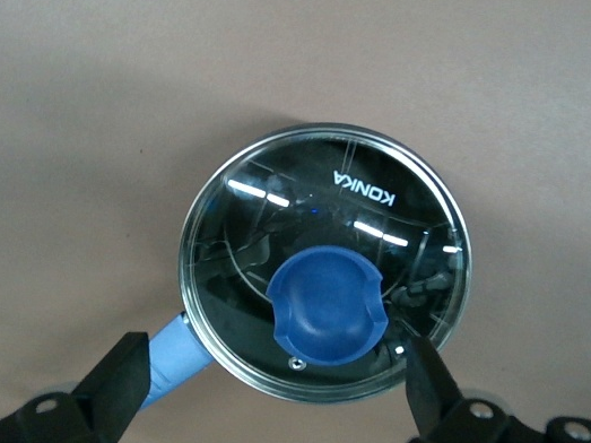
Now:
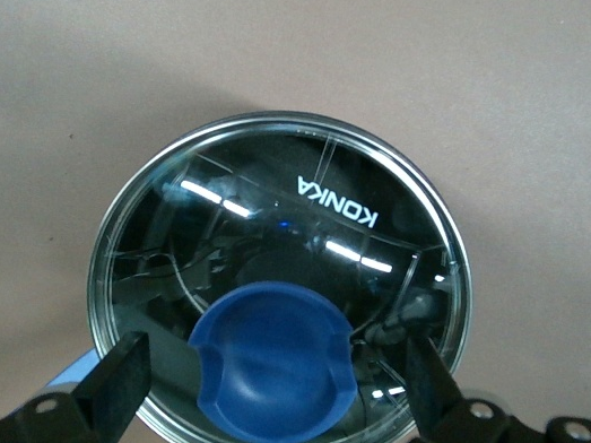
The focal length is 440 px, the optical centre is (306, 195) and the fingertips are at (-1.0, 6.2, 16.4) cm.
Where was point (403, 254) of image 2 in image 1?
[416, 231]
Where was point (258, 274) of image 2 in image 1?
[308, 244]
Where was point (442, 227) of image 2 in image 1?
[444, 204]
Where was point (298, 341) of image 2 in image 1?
[344, 287]
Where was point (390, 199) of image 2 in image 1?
[403, 183]
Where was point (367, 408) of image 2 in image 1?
[393, 359]
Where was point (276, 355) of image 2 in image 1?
[328, 298]
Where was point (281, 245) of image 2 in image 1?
[320, 226]
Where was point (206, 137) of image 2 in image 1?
[258, 148]
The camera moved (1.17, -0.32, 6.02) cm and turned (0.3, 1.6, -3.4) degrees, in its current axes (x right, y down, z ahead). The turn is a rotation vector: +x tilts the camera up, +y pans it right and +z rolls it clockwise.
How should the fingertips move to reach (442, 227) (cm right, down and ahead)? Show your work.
Match in image 1: (444, 204)
Lens distortion: small
Without the rotation = (444, 204) rotated by (-0.3, -1.6, 3.4) degrees = (430, 214)
Parallax in y = 214 - 227 = -13 px
Pixels from centre = 214 - 195 = 19 px
Depth = (focal length × move down - pixels from centre × move ahead) / parallax = (440 × (-0.32) - 19 × 6.02) / (-13) = (-140.8 - 114.38) / (-13) = -255.18 / (-13) = 19.6 cm
Right of the camera = (x - centre x) × depth / focal length = (442 - 306) × 19.6 / 440 = 6.1 cm
Down from the camera = (y - centre y) × depth / focal length = (227 - 195) × 19.6 / 440 = 1.4 cm
From the fingertips = (right, down, depth) - fingertips = (6.1, 1.4, 19.6) - (-1.0, 6.2, 16.4) = (7.1, -4.8, 3.2) cm
Between the fingers? no
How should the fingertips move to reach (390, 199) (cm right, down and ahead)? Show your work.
Match in image 1: (403, 183)
Lens distortion: small
Without the rotation = (403, 183) rotated by (-0.3, -1.6, 3.4) degrees = (391, 191)
Parallax in y = 191 - 199 = -8 px, too small to triangulate
Depth ≈ 19.9 cm
Right of the camera = (x - centre x) × depth / focal length = (390 - 306) × 19.9 / 440 = 3.8 cm
Down from the camera = (y - centre y) × depth / focal length = (199 - 195) × 19.9 / 440 = 0.2 cm
From the fingertips = (right, down, depth) - fingertips = (3.8, 0.2, 19.9) - (-1.0, 6.2, 16.4) = (4.8, -6.0, 3.5) cm
Between the fingers? no
